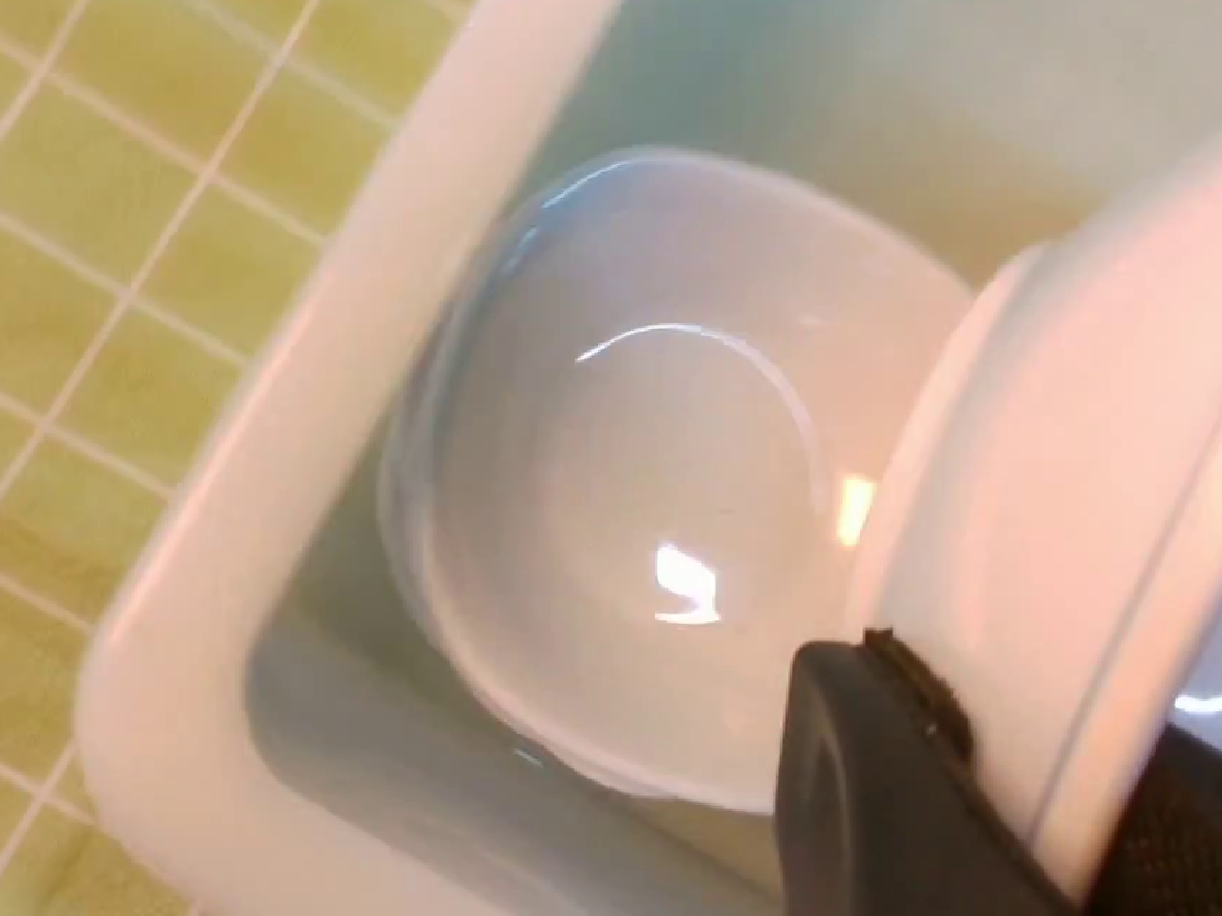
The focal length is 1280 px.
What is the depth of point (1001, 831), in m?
0.090
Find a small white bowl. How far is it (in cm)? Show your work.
Position in the image: (677, 362)
Edge pixels: (533, 737), (756, 169)
Size in pixels = √((756 − 533)² + (737 − 169)²) = 610 px
Physical size ≈ 12.7 cm
Depth = focal length × physical size / size in pixels = 1280 × 12.7 / 610 = 26.6 cm
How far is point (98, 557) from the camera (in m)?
0.322
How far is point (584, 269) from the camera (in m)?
0.268
